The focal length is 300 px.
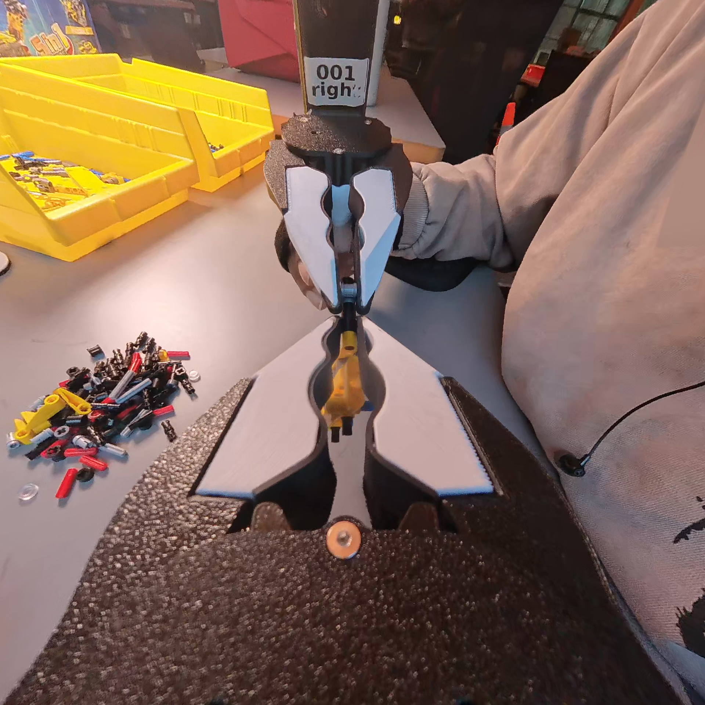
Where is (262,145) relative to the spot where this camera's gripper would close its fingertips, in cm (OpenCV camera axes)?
(-15.6, -34.5, 36.0)

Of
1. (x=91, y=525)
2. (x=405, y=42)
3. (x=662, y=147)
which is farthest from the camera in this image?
(x=405, y=42)

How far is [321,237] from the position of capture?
0.508ft

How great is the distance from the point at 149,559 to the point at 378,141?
23.0 centimetres

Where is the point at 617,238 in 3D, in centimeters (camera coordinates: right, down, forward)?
(18.2, -7.8, 20.3)

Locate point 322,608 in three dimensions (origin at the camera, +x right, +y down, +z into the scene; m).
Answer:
(-0.004, 0.038, 0.044)

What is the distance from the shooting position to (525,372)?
247mm

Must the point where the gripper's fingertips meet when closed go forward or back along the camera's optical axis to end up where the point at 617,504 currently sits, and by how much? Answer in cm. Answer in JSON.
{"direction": "forward", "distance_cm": 2.4}

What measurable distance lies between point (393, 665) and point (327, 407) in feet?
0.327

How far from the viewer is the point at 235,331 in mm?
272

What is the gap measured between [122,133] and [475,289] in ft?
1.642

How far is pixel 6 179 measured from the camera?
0.752 feet

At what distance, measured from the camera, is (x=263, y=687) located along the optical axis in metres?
0.038

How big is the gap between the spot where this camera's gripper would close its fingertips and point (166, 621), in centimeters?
12.5

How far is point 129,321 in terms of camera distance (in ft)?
0.855

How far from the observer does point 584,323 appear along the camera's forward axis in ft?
0.693

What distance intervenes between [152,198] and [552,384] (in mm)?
448

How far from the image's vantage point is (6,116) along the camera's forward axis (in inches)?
15.91

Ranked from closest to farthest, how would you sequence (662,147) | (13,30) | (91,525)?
(91,525), (662,147), (13,30)

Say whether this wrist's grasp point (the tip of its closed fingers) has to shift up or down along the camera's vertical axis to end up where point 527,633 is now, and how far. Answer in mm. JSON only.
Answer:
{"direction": "down", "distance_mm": 54}

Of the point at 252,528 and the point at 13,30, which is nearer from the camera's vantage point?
the point at 252,528

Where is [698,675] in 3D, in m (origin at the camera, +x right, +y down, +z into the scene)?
(0.169, 0.157, 0.144)

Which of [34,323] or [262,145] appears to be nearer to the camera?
[34,323]

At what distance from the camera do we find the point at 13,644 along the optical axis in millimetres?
130

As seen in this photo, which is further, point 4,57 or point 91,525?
point 4,57

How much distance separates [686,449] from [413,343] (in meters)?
0.192

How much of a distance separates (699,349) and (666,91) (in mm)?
172
